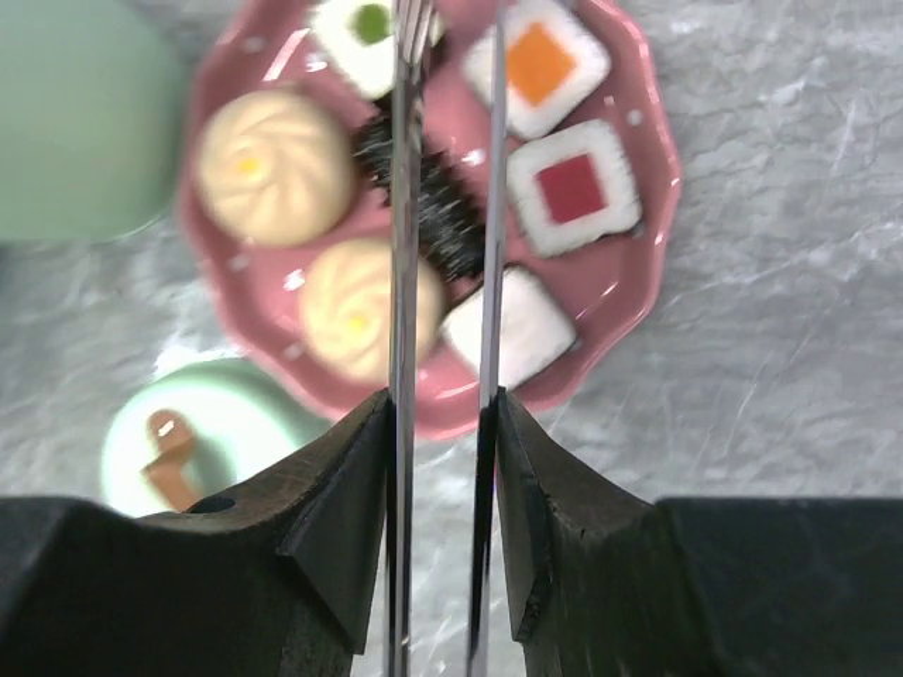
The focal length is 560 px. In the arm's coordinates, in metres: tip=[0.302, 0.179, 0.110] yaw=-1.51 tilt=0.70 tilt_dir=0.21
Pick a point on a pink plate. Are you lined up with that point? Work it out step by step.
Pink plate: pixel (603, 282)
Where the gripper would land if it went straight down: (472, 351)
Offset right in the picture ≈ 0.051 m
Offset up in the picture ≈ 0.025 m
Picture right, in the arm's axes = (cos(yaw), sin(yaw)) = (cos(-1.51), sin(-1.51)) = (0.061, -0.998)
Picture up, in the arm's axes = (-sin(yaw), cos(yaw)) = (0.998, 0.061)
Move = offset right · picture right + offset up · picture up = 0.051 · (0.061, -0.998) + 0.025 · (0.998, 0.061) = (0.028, -0.049) m
New position = tip + move = (0.302, 0.179) + (0.028, -0.049) = (0.330, 0.130) m
Distance to move = √(0.028² + (-0.049)²) = 0.056 m
Lined up (within 0.02 m)? 0.056 ≥ 0.02, so no
